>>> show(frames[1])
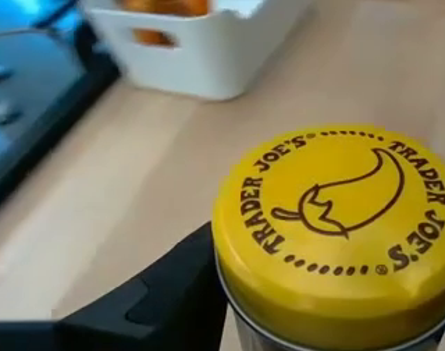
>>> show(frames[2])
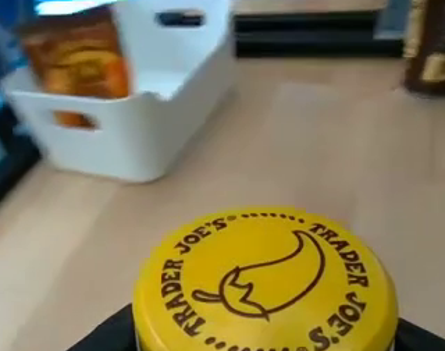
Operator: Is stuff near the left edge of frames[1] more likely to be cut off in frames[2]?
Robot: Yes.
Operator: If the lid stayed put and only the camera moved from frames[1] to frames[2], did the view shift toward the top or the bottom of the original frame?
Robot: The top.
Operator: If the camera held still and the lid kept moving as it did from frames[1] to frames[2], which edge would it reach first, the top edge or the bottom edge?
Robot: The bottom edge.
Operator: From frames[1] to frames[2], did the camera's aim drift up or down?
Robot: Up.
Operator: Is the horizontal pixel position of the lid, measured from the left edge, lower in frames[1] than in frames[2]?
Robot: No.
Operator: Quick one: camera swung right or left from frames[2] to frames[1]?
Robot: Left.
